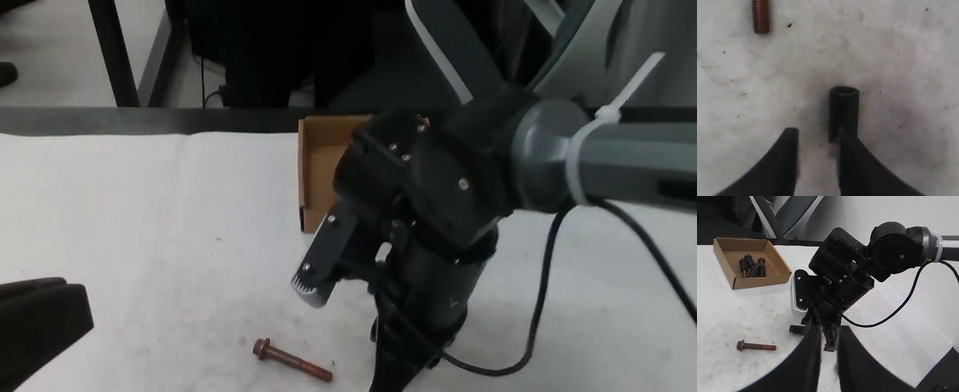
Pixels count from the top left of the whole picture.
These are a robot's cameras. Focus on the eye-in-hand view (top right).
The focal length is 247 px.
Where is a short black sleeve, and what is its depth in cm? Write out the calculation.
Position in the image: (843, 111)
Opposite edges: (829, 114), (858, 114)
Apparent size = 858 - 829 = 29 px
Actual size ≈ 1.7 cm
Depth = focal length × actual size / apparent size = 247 × 1.7 / 29 = 14.5 cm
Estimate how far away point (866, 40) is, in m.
0.152
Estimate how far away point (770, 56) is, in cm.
14.7
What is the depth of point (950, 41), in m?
0.159
